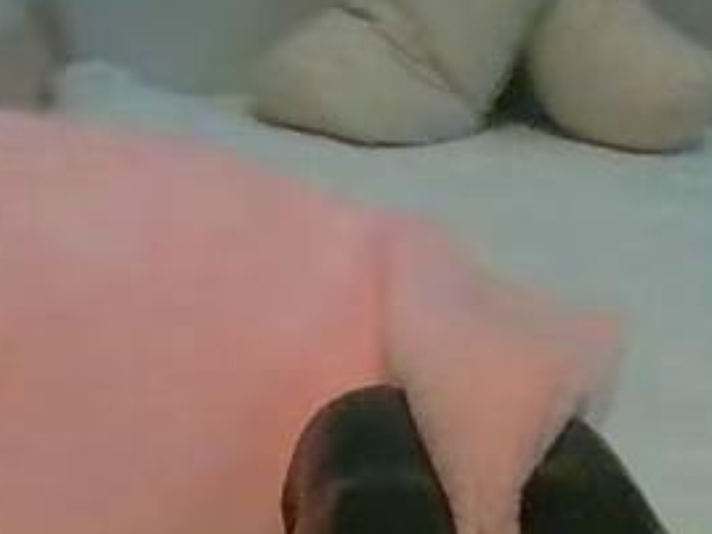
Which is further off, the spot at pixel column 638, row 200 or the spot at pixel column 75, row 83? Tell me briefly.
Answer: I think the spot at pixel column 75, row 83.
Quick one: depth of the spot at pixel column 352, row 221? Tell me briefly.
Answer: Looks like 0.132 meters.
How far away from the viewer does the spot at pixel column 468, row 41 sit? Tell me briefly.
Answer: 1.068 meters, roughly.
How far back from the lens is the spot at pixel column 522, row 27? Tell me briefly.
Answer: I'd estimate 1.085 meters.
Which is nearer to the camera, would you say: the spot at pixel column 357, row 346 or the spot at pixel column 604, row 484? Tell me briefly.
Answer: The spot at pixel column 604, row 484 is closer.
